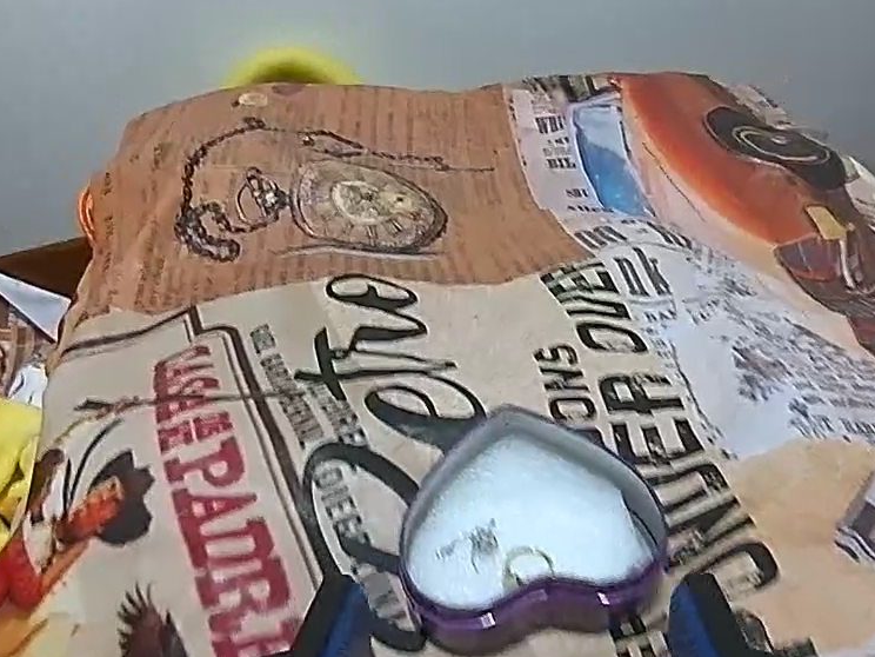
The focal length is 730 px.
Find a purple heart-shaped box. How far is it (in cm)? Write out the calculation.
Location: (529, 531)
Edges: (400, 549), (655, 498)
Size in the image = sqrt((655 - 400)**2 + (549 - 498)**2) = 260 px
Real size ~ 9.9 cm
Depth = focal length * real size / size in the image = 730 * 9.9 / 260 = 27.8 cm
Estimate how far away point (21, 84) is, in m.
1.057
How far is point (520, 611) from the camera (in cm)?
25.5
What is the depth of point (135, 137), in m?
0.586
